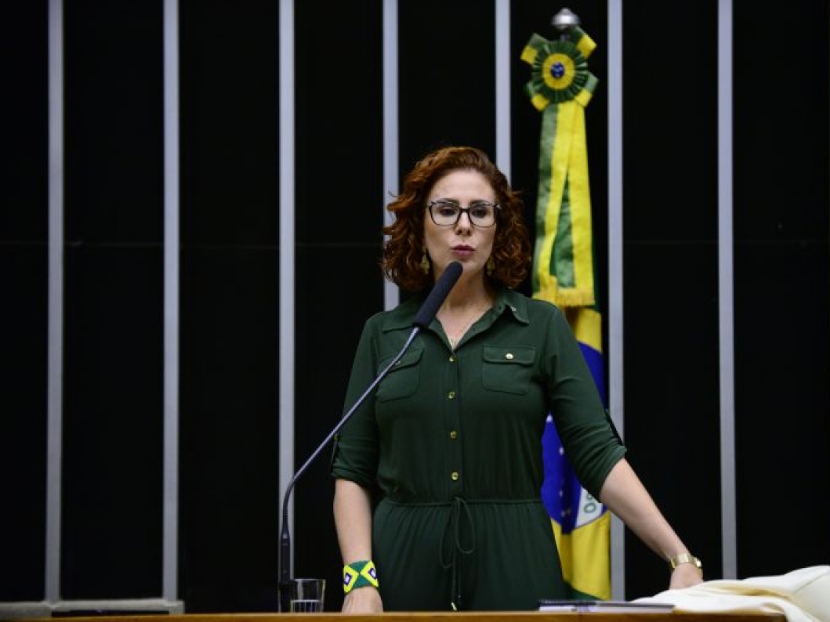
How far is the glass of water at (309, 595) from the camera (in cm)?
428.9
